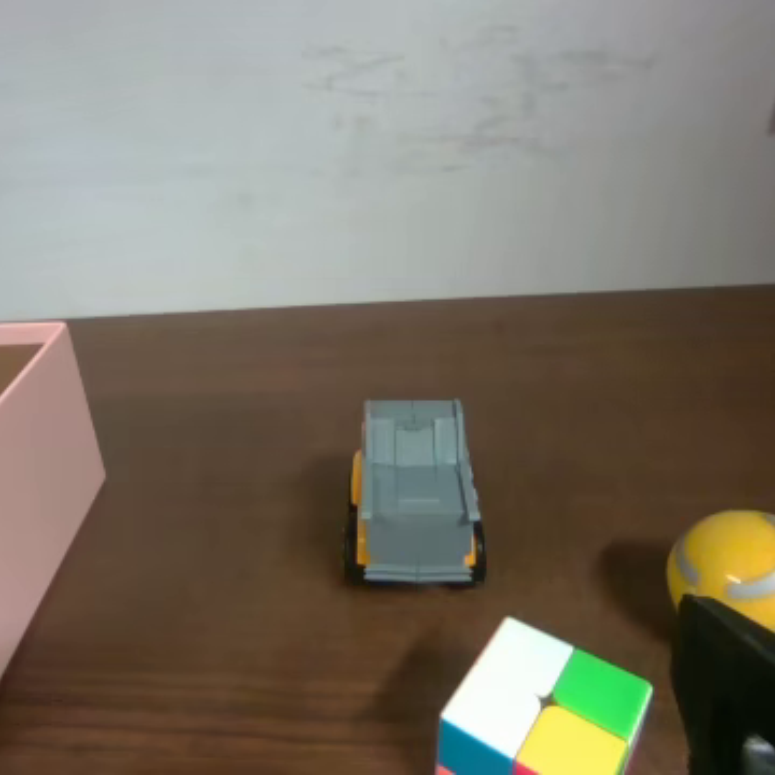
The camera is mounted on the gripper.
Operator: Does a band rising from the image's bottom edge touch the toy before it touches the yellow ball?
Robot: yes
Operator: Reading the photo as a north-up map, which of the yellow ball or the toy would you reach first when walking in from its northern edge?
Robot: the yellow ball
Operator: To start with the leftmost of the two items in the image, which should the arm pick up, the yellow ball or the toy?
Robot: the toy
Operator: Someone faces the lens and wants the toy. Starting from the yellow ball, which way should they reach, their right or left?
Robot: right
